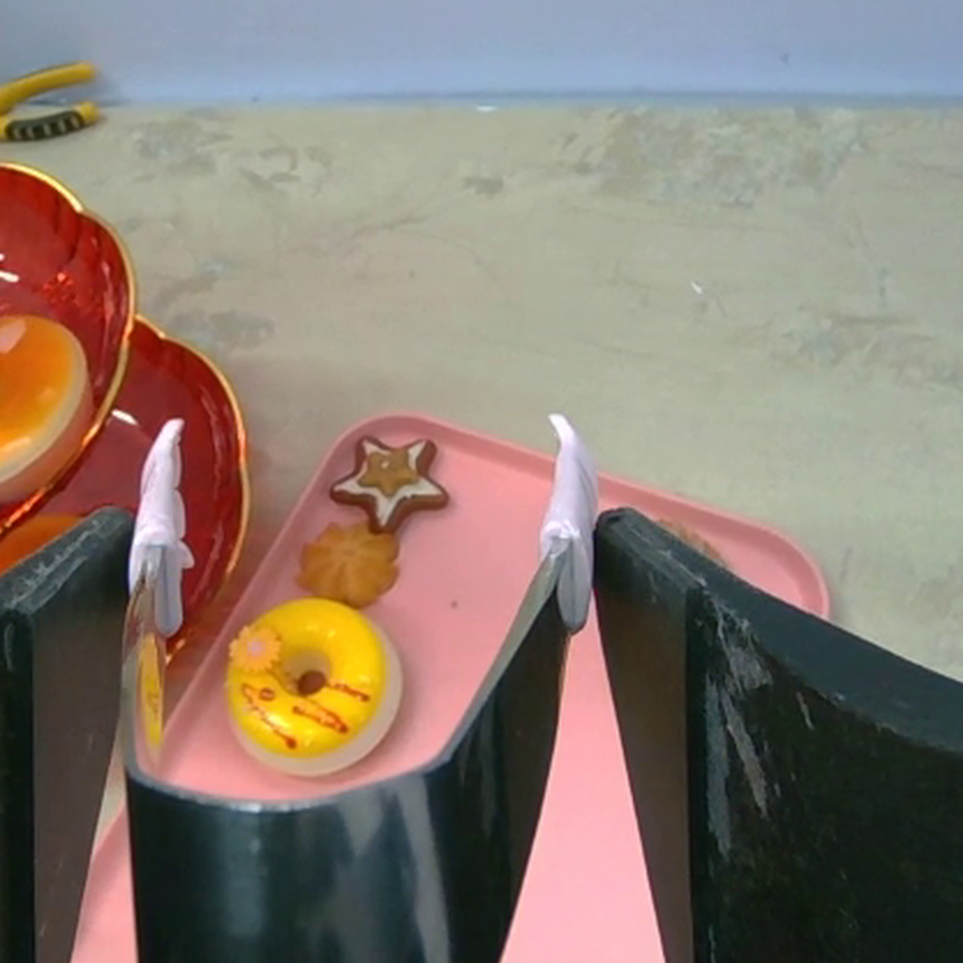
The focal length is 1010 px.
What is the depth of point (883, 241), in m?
0.507
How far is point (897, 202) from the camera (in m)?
0.521
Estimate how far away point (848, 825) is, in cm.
7.1
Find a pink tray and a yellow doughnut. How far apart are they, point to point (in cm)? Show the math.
Pink tray: at (469, 555), depth ≈ 43.3 cm
Yellow doughnut: at (312, 677), depth ≈ 39.6 cm
Offset across the image ≈ 7.8 cm
Depth offset = 43.3 - 39.6 = 3.7 cm
Straight-line distance = √(offset across the image² + depth offset²) = √(7.8² + 3.7²) = 8.6 cm
